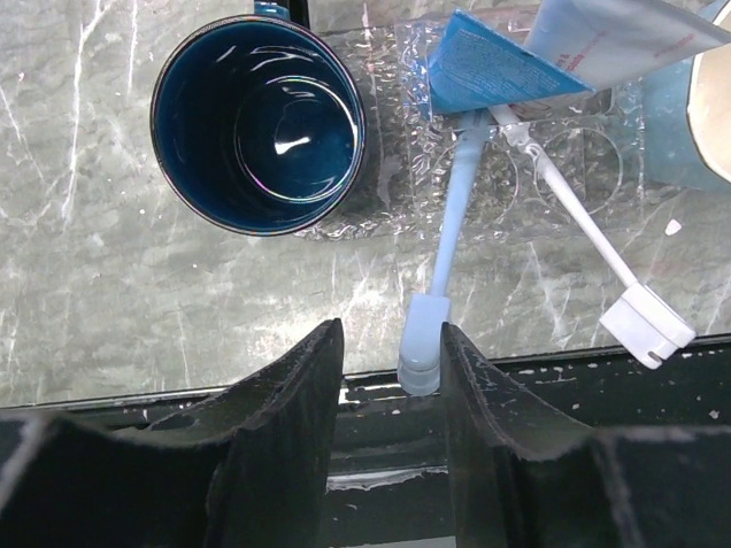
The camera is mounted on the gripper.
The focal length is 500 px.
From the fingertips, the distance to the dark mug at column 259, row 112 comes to 18.3 centimeters.
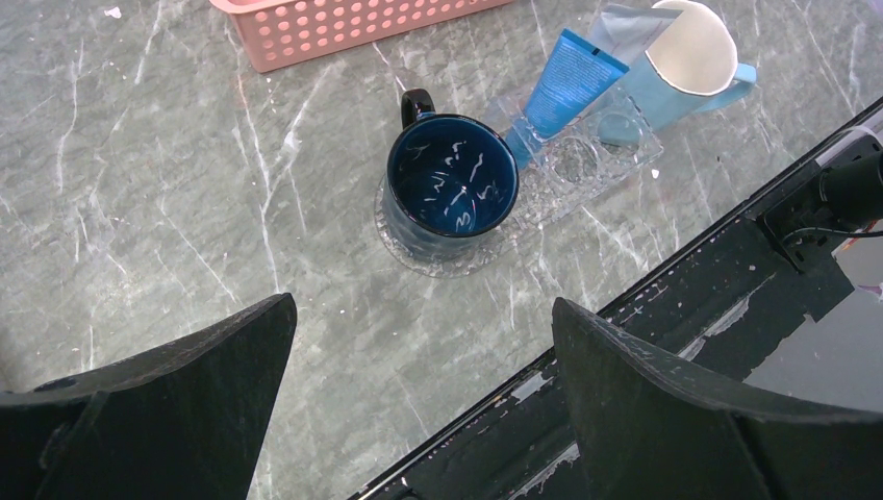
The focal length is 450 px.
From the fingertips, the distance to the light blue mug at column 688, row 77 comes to 34.6 centimeters.
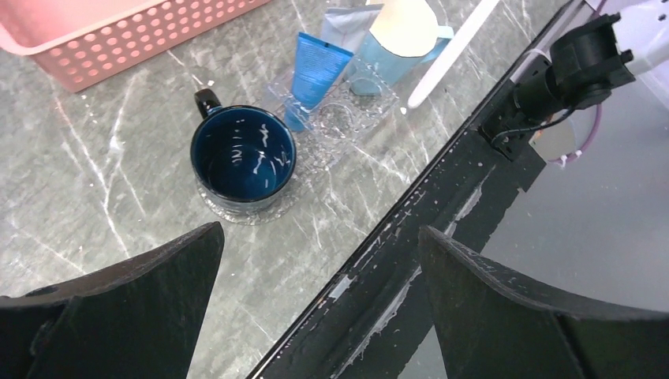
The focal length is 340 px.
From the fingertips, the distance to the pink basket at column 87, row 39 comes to 29.6 centimeters.
